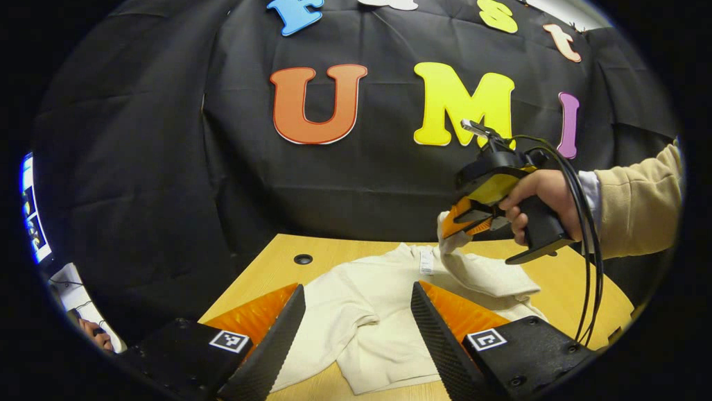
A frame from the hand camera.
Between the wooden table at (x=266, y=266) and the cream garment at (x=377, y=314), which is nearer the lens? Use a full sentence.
Depth-wise, of the cream garment at (x=377, y=314) and the wooden table at (x=266, y=266), the nearer is the cream garment.

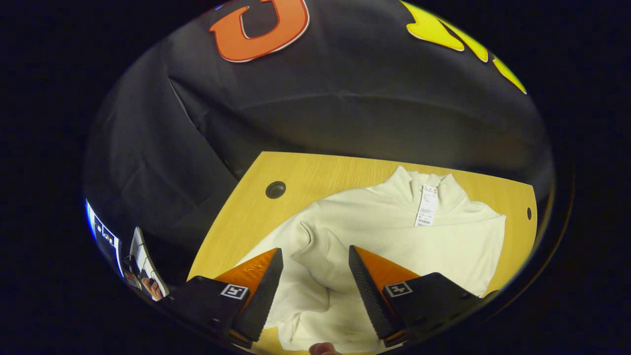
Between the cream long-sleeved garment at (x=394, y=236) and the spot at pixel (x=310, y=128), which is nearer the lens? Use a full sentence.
Depth-wise, of the spot at pixel (x=310, y=128) and the cream long-sleeved garment at (x=394, y=236), the nearer is the cream long-sleeved garment at (x=394, y=236).

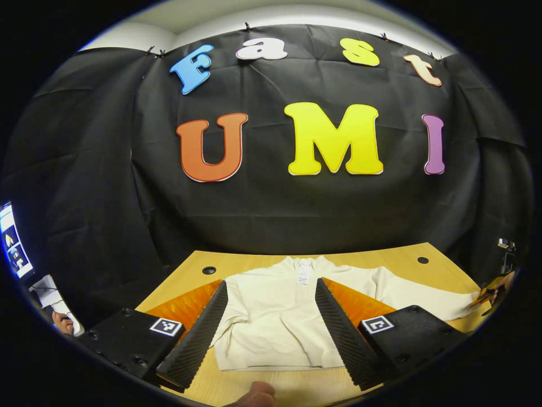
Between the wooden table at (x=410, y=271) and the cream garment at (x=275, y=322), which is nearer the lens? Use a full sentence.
Depth-wise, of the cream garment at (x=275, y=322) and the wooden table at (x=410, y=271), the nearer is the cream garment.

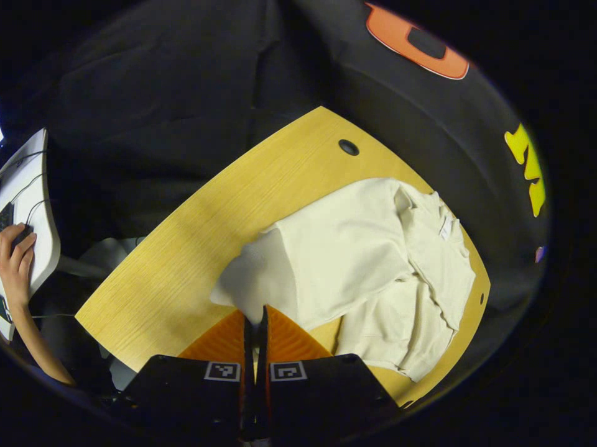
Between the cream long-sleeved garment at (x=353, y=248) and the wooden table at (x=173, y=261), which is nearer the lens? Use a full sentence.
Depth-wise, of the wooden table at (x=173, y=261) and the cream long-sleeved garment at (x=353, y=248), the nearer is the wooden table.

